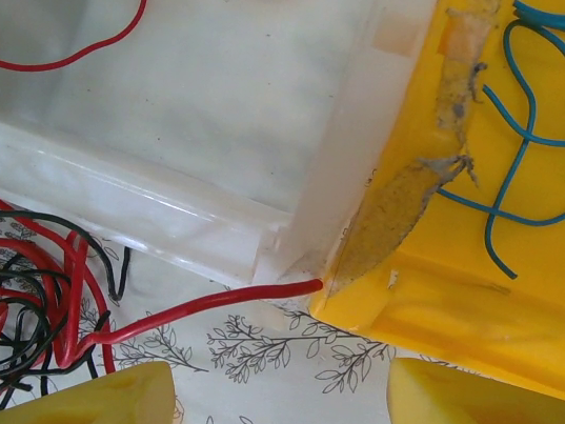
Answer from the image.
- camera depth of the yellow bin located at (483, 276): 5.3 inches
- the spot at (111, 21) camera range: 5.9 inches
- the spot at (435, 379) vs the spot at (179, 349) nearer: the spot at (435, 379)
